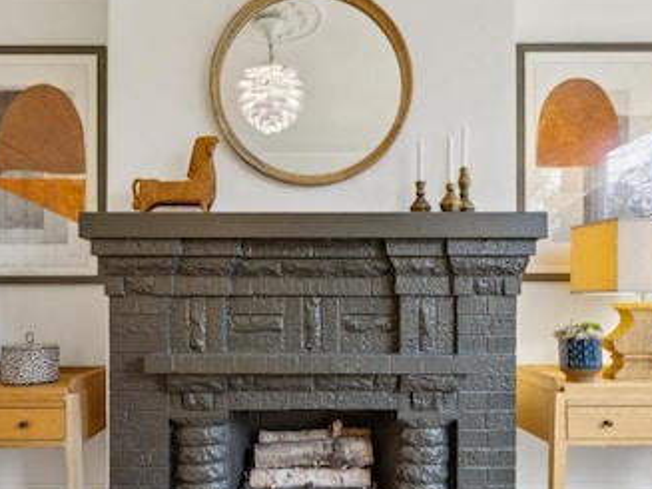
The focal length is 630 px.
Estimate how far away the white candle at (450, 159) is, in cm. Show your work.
Edges: (450, 134), (451, 185)
Physical size ≈ 20.1 cm
Size in pixels = √((451 - 450)² + (185 - 134)²) = 51 px
Depth = focal length × physical size / size in pixels = 630 × 20.1 / 51 = 248.3 cm
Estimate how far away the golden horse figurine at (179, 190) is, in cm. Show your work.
Edges: (131, 182), (216, 182)
Physical size ≈ 31.1 cm
Size in pixels = 216 - 131 = 85 px
Depth = focal length × physical size / size in pixels = 630 × 31.1 / 85 = 230.5 cm
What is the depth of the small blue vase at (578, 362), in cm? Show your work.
Edges: (559, 360), (602, 360)
Physical size ≈ 16.0 cm
Size in pixels = 602 - 559 = 43 px
Depth = focal length × physical size / size in pixels = 630 × 16.0 / 43 = 234.4 cm
